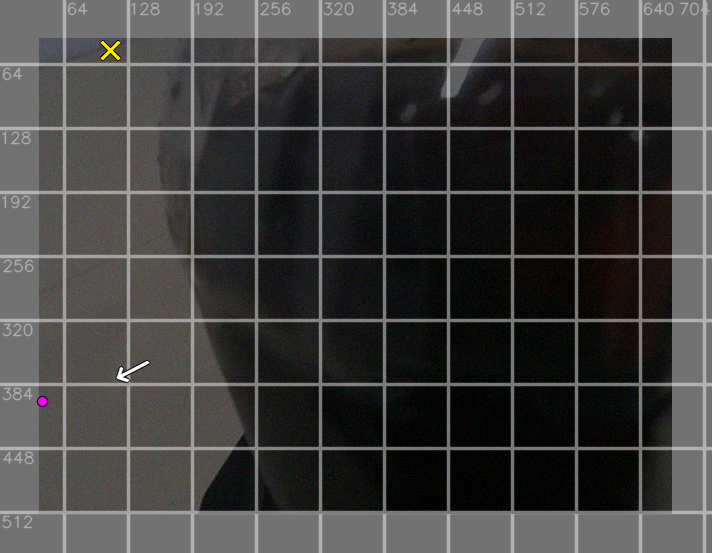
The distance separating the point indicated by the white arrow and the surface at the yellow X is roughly 0.42 m.
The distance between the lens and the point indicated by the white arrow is 0.18 m.
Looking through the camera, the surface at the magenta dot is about 0.18 m away.
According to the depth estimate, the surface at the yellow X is 0.51 m from the camera.
